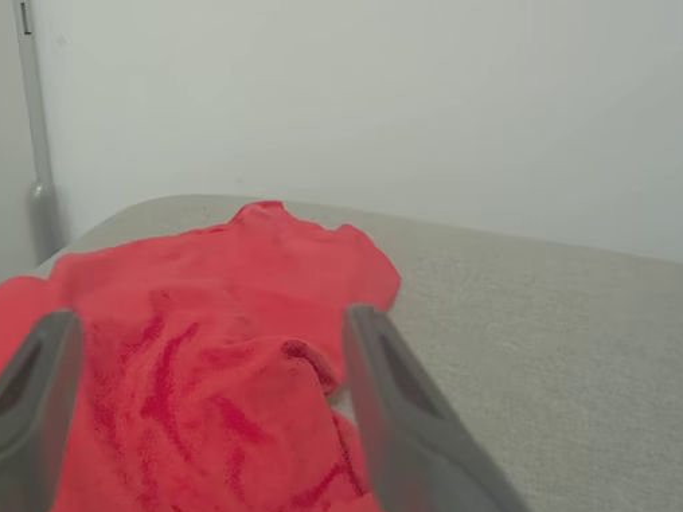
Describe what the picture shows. Two grey gripper fingers frame a crumpled red cloth lying on a grey surface, with a pale wall behind and a metal post at the upper left.
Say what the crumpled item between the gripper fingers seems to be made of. Soft, plush fabric
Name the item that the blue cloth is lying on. The cloth is red, on a grey surface
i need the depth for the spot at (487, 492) Approx. 7.2 cm
